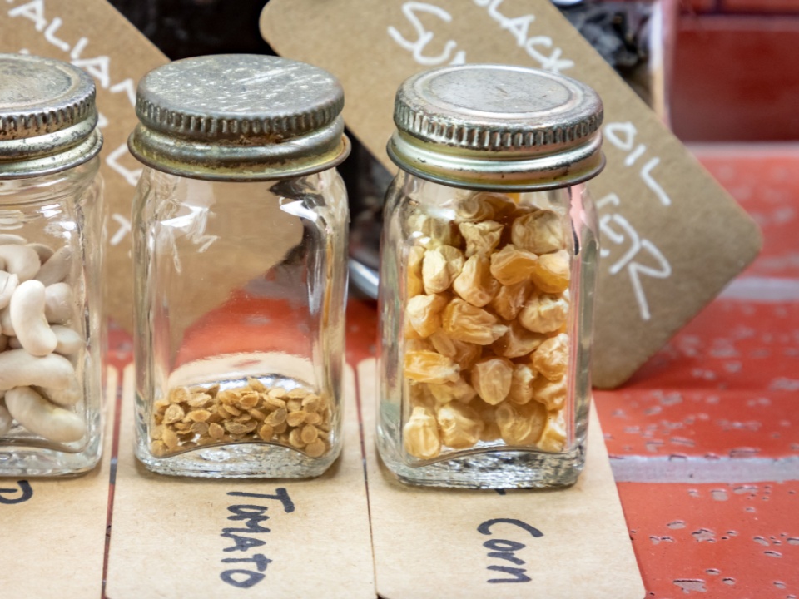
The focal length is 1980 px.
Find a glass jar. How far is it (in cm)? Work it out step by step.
Pixel: (489, 279)
Endpoints: (479, 484), (498, 65)
Size in pixels = √((498 - 479)² + (484 - 65)²) = 419 px
Real size ≈ 7.3 cm
Distance from the camera = focal length × real size / size in pixels = 1980 × 7.3 / 419 = 34.5 cm
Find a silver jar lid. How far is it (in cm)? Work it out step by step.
Pixel: (240, 118)
Endpoints: (137, 116), (342, 121)
Size in pixels = √((342 - 137)² + (121 - 116)²) = 205 px
Real size ≈ 3.5 cm
Distance from the camera = focal length × real size / size in pixels = 1980 × 3.5 / 205 = 33.8 cm
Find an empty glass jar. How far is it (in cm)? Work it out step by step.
Pixel: (240, 269)
Endpoints: (238, 473), (240, 54)
Size in pixels = √((240 - 238)² + (473 - 54)²) = 419 px
Real size ≈ 7.5 cm
Distance from the camera = focal length × real size / size in pixels = 1980 × 7.5 / 419 = 35.4 cm
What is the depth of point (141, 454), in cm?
36.4
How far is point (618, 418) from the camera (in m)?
0.389
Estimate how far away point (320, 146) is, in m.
0.338
